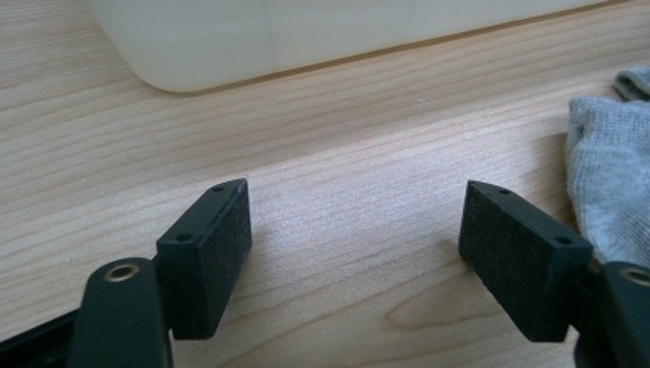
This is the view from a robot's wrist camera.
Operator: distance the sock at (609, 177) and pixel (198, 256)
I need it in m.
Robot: About 0.116 m, straight-line.
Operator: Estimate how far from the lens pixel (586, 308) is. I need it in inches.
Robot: Roughly 2.4 in from the viewpoint.
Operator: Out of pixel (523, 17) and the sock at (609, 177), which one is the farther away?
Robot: Pixel (523, 17), it's more distant.
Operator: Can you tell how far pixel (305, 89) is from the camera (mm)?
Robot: 139 mm or so.
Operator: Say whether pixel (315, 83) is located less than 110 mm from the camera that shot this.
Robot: No
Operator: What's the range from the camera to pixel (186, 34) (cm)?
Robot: Maybe 11.2 cm.
